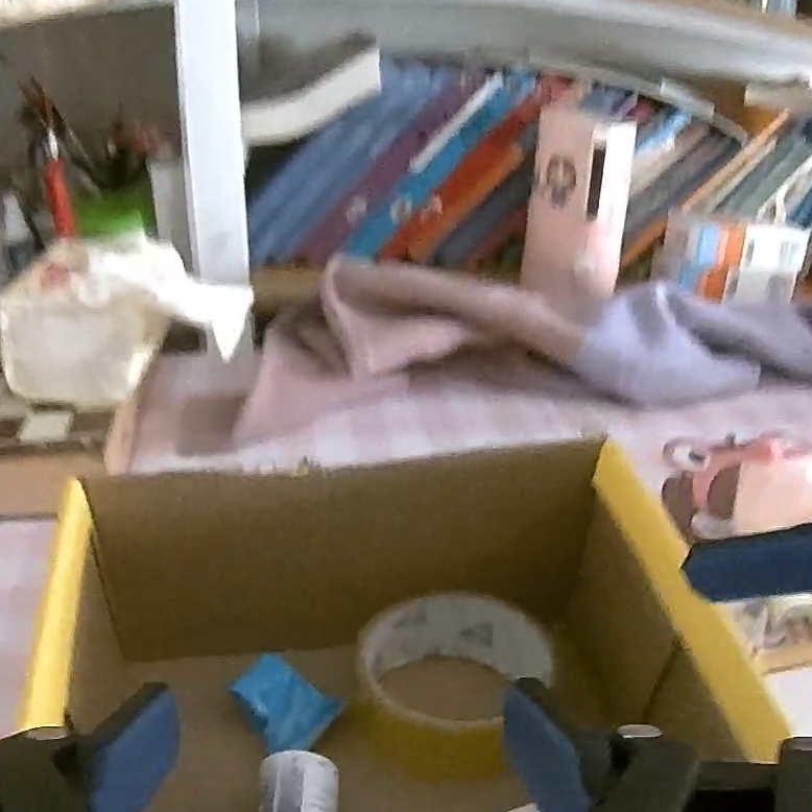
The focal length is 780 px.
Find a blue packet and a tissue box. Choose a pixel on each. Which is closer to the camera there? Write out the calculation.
Blue packet: pixel (285, 707), depth ≈ 33.8 cm
Tissue box: pixel (76, 339), depth ≈ 45.1 cm
Compare the depths: 33.8 < 45.1
Closer to the camera: blue packet
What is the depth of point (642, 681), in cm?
30.6
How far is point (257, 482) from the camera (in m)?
0.323
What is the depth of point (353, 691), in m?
0.362
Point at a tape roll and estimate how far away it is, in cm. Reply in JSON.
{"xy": [452, 675], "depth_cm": 36.6}
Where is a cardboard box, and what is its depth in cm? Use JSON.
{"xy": [342, 540], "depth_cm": 34.3}
